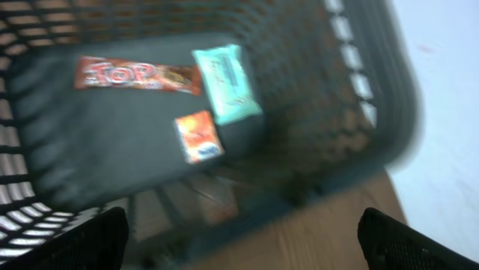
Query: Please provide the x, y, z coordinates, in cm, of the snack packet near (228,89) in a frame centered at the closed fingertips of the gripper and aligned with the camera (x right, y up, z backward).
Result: [-2.1, 11.3, -32.8]
